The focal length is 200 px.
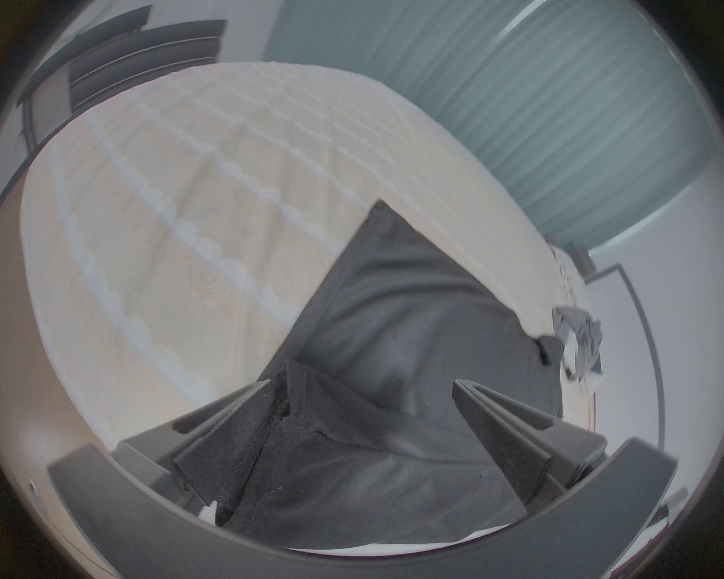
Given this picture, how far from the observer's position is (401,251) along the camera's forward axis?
0.667 feet

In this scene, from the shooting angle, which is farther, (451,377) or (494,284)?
(494,284)

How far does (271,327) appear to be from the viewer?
4.95 inches

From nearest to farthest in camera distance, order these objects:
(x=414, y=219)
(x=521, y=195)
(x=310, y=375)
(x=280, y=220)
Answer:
(x=310, y=375) < (x=280, y=220) < (x=414, y=219) < (x=521, y=195)

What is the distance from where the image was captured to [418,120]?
601 mm

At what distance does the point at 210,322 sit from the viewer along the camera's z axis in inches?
4.25

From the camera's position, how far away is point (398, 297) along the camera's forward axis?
178mm

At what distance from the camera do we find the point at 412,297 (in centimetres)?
18.6

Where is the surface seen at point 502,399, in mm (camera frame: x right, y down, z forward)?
(58, 45, 62)

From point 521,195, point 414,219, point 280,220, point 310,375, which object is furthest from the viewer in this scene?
point 521,195

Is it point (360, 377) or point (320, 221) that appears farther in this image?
point (320, 221)

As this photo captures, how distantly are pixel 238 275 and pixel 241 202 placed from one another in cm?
7.2

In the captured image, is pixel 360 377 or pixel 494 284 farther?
pixel 494 284

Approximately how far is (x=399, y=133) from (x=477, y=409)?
55.0 centimetres

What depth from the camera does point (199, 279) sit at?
113 mm

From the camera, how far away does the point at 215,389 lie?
9.5cm

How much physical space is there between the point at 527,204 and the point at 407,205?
154.6cm

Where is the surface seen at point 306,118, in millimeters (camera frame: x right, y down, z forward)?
(-88, -283, 252)

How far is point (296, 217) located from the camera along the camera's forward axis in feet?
0.56

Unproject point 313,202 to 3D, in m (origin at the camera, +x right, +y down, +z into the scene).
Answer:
(-0.047, -0.087, 0.185)

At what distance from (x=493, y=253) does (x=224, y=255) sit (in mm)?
439

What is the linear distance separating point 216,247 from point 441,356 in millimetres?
216
